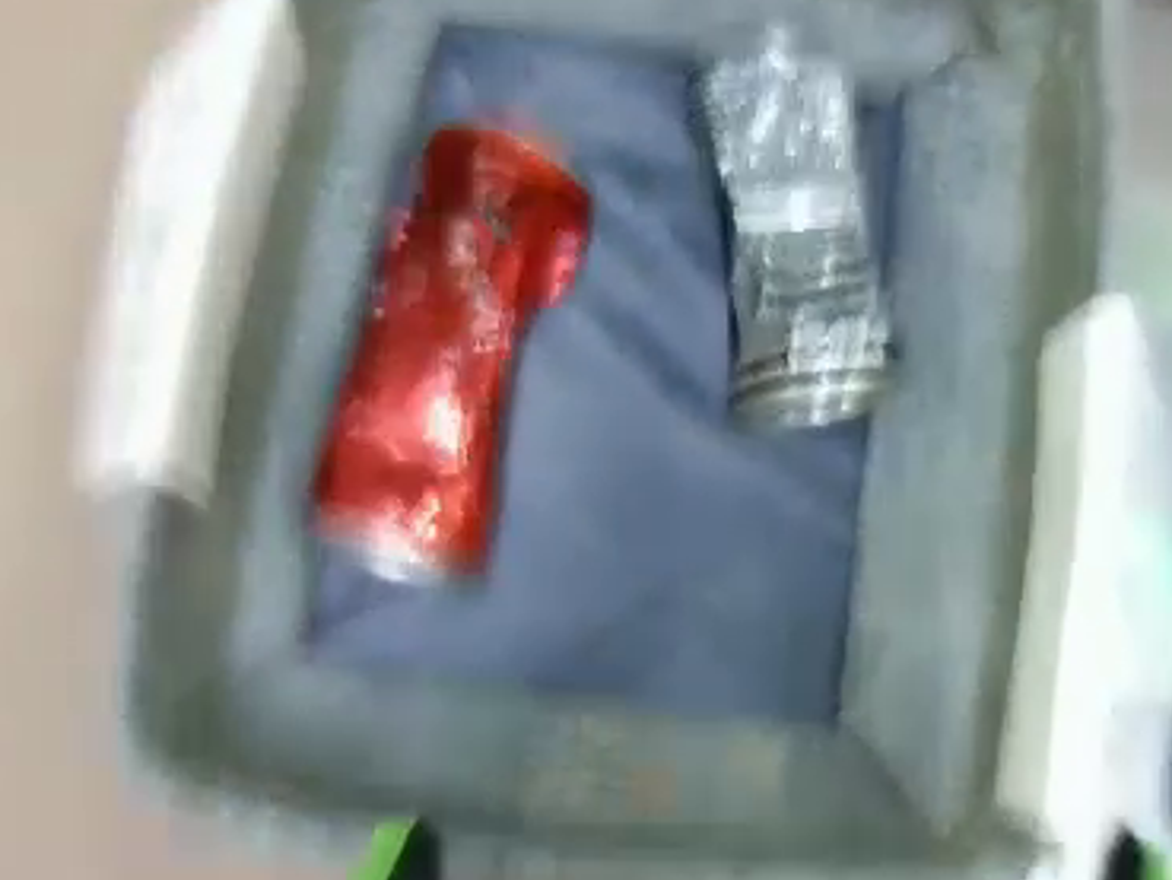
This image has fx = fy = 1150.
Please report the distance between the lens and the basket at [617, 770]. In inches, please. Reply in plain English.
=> The depth of the basket at [617, 770] is 12.4in.
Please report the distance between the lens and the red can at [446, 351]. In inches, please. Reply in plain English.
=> The depth of the red can at [446, 351] is 11.5in.
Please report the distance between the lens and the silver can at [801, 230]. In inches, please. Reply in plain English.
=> The depth of the silver can at [801, 230] is 12.9in.
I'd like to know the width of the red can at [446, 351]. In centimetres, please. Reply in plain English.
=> To fit around the red can at [446, 351], the fingers should spread 4.2cm.
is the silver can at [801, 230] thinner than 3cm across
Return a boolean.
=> False
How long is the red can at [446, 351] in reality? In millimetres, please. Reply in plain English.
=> The physical length of the red can at [446, 351] comes to roughly 129mm.
